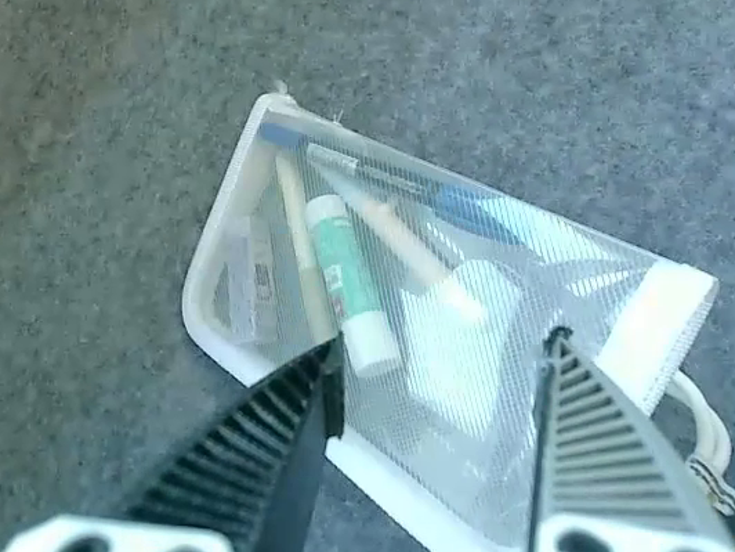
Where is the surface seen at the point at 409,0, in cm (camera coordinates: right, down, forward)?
(2.1, -13.5, 30.5)

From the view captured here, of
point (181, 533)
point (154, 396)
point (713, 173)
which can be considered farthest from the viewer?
point (154, 396)

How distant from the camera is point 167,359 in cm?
31.4

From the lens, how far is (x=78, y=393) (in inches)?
12.70

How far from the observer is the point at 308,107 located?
0.310 metres

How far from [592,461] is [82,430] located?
295 mm

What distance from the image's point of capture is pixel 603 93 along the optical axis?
281 millimetres

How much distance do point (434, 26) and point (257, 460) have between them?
0.258 meters

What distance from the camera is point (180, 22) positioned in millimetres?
330

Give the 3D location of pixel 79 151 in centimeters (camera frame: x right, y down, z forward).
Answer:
(-15.5, -6.7, 33.4)

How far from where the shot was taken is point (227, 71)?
0.321 metres

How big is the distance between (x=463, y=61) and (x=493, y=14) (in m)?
0.026

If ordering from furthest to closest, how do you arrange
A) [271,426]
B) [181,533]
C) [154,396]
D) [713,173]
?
[154,396], [713,173], [271,426], [181,533]

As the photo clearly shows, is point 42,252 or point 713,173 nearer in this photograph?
point 713,173

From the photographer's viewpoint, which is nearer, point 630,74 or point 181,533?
point 181,533

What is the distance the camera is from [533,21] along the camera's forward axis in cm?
29.1

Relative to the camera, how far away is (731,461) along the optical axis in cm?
25.6

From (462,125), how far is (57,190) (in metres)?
0.217

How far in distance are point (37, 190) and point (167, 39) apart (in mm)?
107

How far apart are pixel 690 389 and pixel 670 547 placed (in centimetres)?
21.0

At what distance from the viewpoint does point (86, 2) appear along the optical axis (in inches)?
13.51

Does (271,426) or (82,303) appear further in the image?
(82,303)

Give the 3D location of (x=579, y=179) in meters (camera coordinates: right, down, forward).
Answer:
(0.095, -0.043, 0.279)
